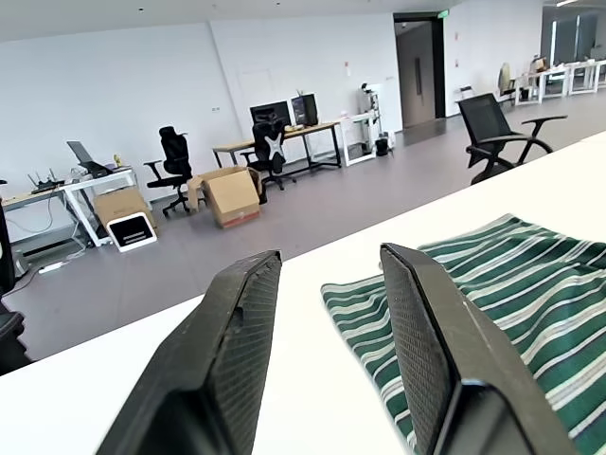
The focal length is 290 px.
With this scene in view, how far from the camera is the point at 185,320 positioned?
6.2cm

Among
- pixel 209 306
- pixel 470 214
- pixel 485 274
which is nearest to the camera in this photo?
pixel 209 306

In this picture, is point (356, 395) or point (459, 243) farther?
point (459, 243)

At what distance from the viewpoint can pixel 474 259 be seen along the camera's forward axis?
1.340ft

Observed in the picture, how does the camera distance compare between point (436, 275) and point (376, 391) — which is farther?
point (376, 391)

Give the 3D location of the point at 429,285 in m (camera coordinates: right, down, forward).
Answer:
(0.027, 0.010, 0.068)

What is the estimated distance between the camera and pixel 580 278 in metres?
0.324

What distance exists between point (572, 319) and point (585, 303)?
0.108ft

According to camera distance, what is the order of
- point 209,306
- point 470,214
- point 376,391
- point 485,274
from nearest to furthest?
point 209,306 → point 376,391 → point 485,274 → point 470,214

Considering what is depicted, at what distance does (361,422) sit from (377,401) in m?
0.023

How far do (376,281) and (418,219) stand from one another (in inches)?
9.32

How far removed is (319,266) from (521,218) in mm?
361

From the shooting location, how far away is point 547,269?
0.351m

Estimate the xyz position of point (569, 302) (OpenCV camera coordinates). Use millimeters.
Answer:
(258, 61, 291)

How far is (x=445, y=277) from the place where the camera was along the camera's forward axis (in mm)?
70

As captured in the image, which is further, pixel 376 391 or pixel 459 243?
pixel 459 243

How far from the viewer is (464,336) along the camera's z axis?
5.7 centimetres

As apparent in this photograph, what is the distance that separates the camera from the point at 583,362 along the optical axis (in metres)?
0.231

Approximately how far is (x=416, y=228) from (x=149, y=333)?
1.569ft

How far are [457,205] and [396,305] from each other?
60.9 centimetres

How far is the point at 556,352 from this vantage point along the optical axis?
24.4 cm

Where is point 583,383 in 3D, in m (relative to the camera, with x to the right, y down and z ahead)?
(0.206, 0.108, 0.217)

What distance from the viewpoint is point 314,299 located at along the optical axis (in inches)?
15.89
